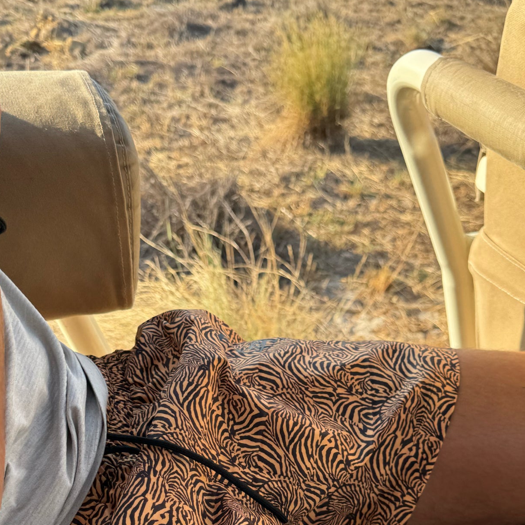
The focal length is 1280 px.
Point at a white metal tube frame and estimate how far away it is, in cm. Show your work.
Position in the image: (432, 191)
Endpoints: (403, 55), (470, 346)
Apparent size = √((470 - 403)² + (346 - 55)²) = 299 px
Actual size ≈ 36.7 cm
Distance from the camera = focal length × actual size / apparent size = 1280 × 36.7 / 299 = 157.1 cm
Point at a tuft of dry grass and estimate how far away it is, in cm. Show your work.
Position in the image: (234, 288)
Endpoints: (99, 317), (352, 299)
Apparent size = √((352 - 99)² + (317 - 299)²) = 254 px
Actual size ≈ 50.8 cm
Distance from the camera = focal length × actual size / apparent size = 1280 × 50.8 / 254 = 256.0 cm
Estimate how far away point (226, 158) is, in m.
3.35
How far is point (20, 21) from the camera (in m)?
3.75
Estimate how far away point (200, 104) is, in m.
3.66
